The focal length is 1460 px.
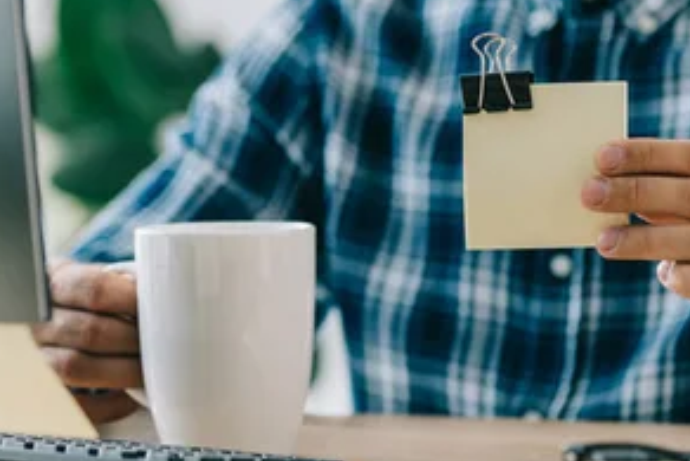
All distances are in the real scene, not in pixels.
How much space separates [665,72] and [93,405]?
2.40 ft

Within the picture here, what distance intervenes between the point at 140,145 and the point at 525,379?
5.15 feet

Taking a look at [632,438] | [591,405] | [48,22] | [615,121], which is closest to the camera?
[615,121]

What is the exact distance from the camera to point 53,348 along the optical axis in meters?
1.11

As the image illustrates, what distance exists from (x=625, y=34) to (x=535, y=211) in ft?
2.41

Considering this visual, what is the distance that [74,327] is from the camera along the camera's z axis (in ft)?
3.59

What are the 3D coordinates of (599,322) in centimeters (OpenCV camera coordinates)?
(26, 9, 149)

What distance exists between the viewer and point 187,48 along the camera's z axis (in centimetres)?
298

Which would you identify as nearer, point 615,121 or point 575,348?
point 615,121

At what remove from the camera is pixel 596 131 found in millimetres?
859

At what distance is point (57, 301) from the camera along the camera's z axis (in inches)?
43.5

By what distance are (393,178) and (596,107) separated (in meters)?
0.78

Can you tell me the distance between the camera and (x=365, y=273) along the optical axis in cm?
162

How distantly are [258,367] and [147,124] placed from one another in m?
2.03

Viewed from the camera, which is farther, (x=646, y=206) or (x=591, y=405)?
(x=591, y=405)

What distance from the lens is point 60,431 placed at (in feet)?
3.09

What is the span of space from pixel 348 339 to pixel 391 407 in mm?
100

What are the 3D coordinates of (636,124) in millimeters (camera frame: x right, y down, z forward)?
(314, -114, 1555)

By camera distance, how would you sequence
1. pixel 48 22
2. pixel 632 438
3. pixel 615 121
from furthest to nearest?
pixel 48 22 > pixel 632 438 > pixel 615 121

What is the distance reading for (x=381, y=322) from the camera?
1.60 meters

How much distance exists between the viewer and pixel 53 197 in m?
2.96

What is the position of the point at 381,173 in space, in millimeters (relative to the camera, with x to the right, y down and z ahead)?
(41, -64, 1641)

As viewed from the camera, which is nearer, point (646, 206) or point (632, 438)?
point (646, 206)
